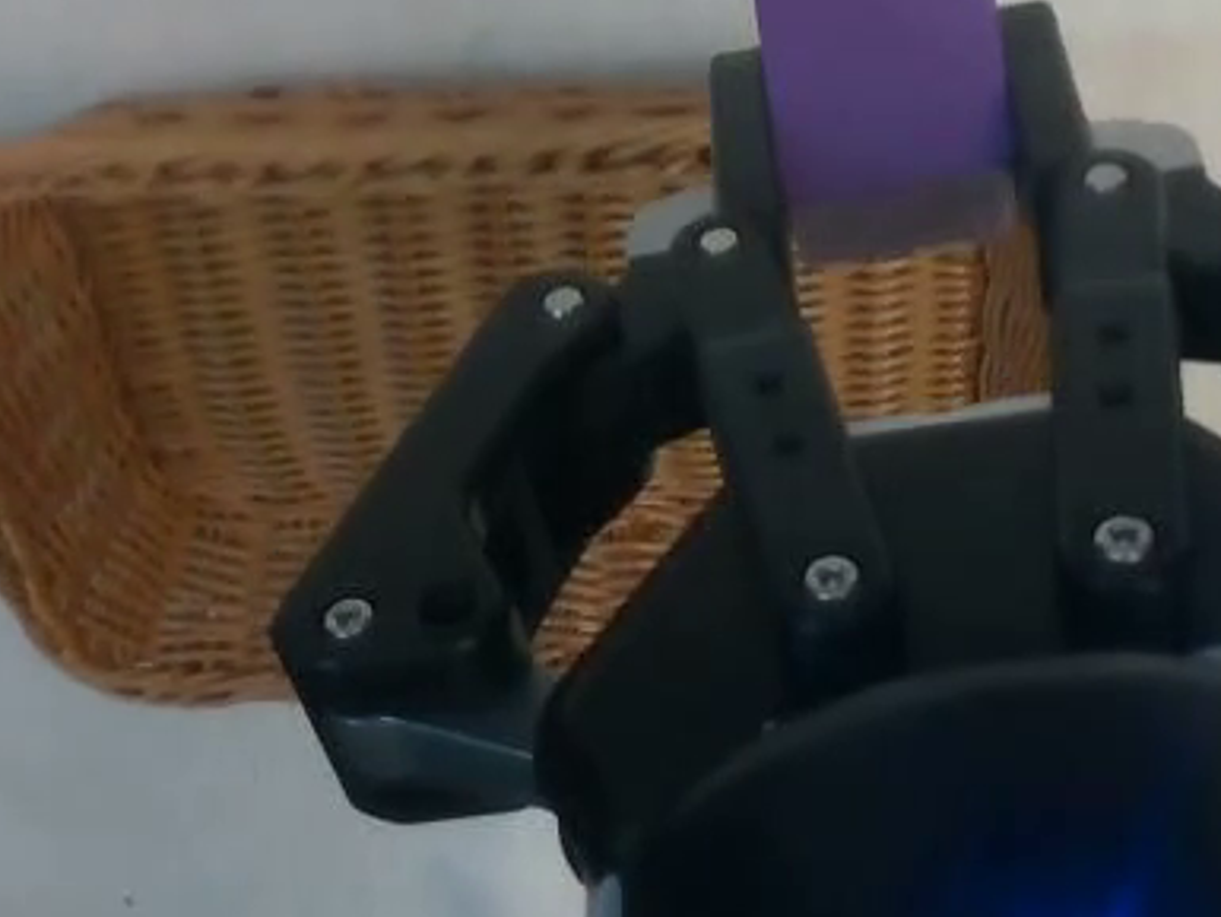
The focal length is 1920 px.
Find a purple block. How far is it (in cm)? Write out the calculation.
Pixel: (873, 20)
Opposite edges: (766, 72), (1001, 33)
Apparent span = sqrt((1001 - 766)^2 + (72 - 33)^2) = 238 px
Real span ≈ 2.4 cm
Distance = focal length * real span / apparent span = 1920 * 2.4 / 238 = 19.4 cm
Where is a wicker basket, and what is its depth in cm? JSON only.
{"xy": [226, 379], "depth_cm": 53.3}
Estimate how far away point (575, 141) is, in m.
0.419
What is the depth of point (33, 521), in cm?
51.7
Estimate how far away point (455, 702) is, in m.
0.155
